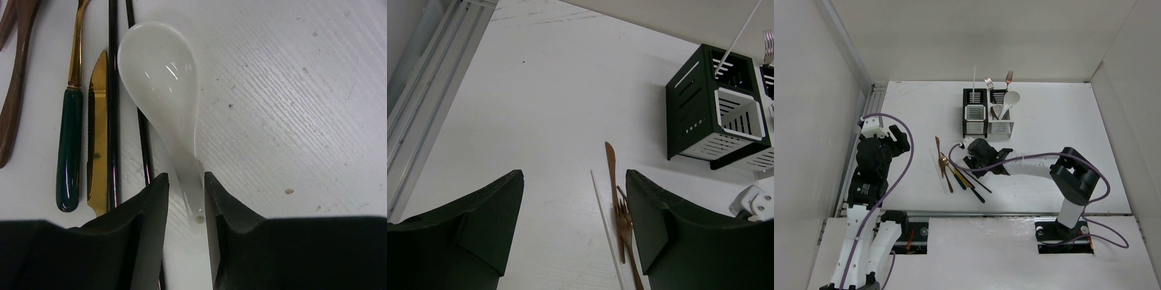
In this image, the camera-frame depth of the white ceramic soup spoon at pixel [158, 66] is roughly 0.141 m.
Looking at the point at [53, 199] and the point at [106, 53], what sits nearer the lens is the point at [106, 53].
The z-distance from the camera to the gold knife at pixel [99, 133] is 0.154 m.
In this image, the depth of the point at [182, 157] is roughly 0.157 m.
